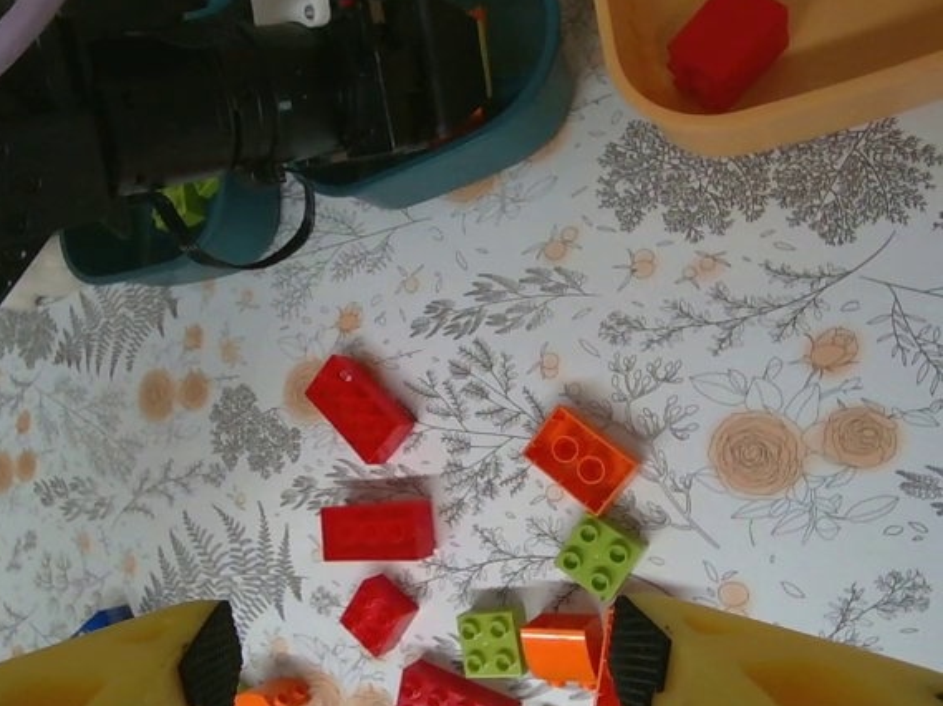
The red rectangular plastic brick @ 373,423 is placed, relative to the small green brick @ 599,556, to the left in this shot.
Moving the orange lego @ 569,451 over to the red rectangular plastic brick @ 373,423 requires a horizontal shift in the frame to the left.
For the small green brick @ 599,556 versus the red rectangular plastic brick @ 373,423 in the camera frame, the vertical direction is down.
